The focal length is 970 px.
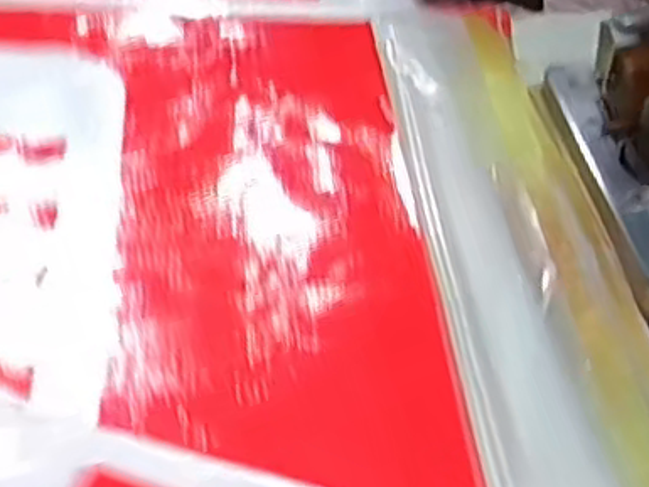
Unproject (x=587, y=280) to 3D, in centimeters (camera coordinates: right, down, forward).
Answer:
(15.6, 2.2, 55.2)

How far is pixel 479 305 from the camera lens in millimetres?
540

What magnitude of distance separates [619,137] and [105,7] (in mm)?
366

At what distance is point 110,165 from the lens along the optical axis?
0.604 metres

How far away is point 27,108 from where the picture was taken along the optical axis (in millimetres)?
639

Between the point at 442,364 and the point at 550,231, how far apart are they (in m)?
0.134

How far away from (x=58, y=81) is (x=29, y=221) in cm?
13.5

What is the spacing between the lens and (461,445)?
0.466 meters

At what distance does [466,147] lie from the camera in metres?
0.650

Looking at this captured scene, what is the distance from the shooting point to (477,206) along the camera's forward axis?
60.5cm

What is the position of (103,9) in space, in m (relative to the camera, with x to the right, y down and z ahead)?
(-0.145, -0.161, 0.715)

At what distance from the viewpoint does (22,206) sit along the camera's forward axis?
0.570 meters

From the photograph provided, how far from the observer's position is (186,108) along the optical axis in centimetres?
64.5

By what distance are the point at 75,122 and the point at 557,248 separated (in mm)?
305

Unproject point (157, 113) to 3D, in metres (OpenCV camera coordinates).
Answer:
(-0.099, -0.081, 0.643)

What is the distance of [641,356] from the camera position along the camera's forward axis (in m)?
0.511
